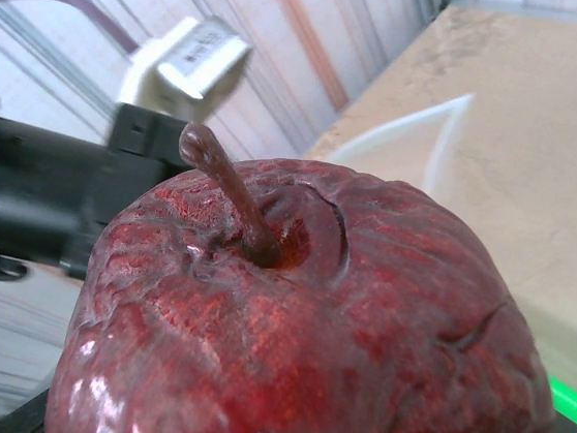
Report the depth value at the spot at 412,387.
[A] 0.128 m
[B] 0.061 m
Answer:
B
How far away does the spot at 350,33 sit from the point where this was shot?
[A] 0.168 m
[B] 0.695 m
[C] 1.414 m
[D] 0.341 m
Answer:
B
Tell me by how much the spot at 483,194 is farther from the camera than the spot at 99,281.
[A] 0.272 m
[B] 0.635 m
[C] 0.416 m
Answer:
C
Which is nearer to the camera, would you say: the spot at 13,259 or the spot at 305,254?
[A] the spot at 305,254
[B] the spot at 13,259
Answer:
A
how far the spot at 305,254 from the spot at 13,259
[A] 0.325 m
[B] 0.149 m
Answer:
B
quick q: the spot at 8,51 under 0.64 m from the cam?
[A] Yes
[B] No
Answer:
A
